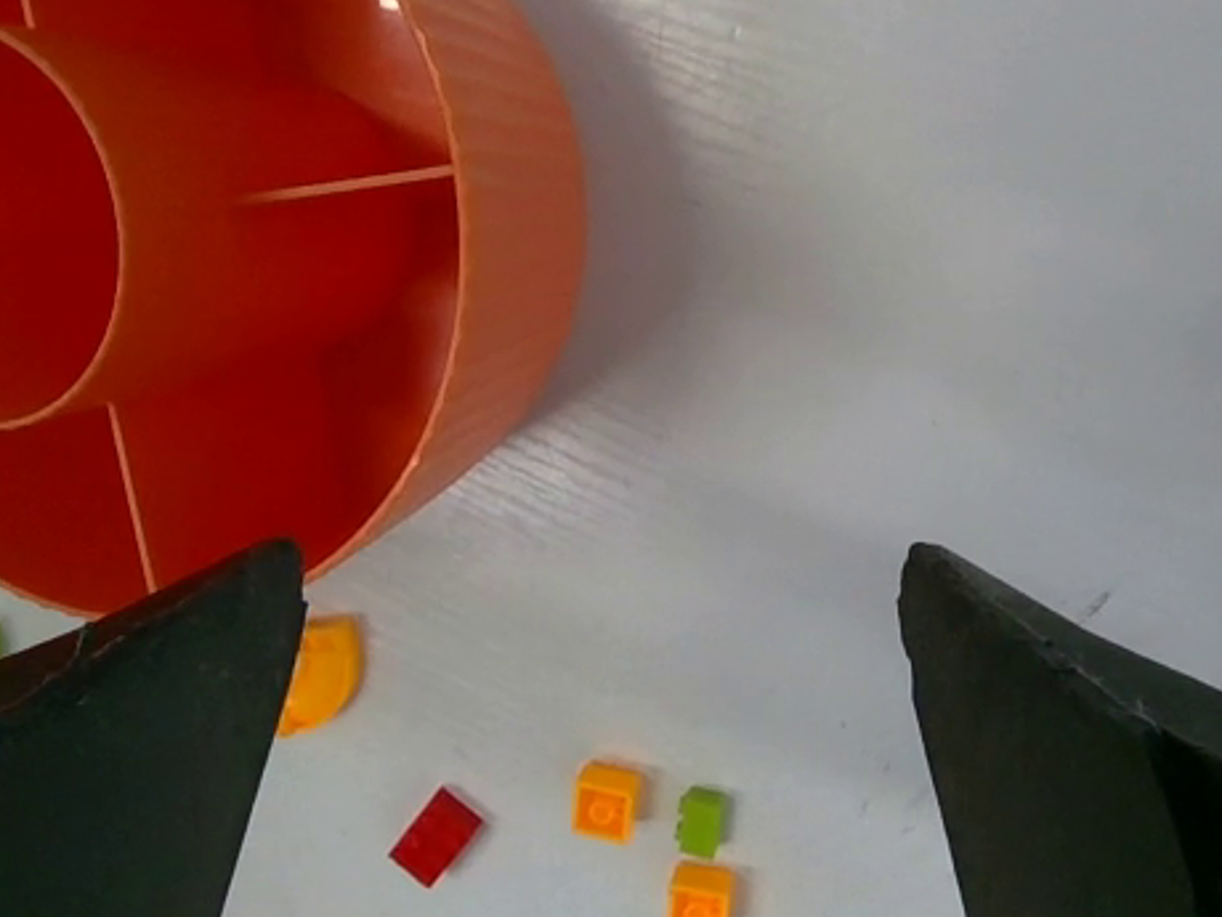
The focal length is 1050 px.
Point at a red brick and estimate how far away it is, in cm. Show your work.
Pixel: (434, 835)
Opposite edges: (409, 873), (466, 802)
Span in pixels = √((466 − 409)² + (873 − 802)²) = 91 px
Real span ≈ 2.6 cm
Depth = focal length × real span / span in pixels = 1050 × 2.6 / 91 = 30.0 cm
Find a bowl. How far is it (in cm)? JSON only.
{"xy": [484, 203], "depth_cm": 16.7}
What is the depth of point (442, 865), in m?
0.294
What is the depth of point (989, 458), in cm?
24.2
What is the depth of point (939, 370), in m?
0.241
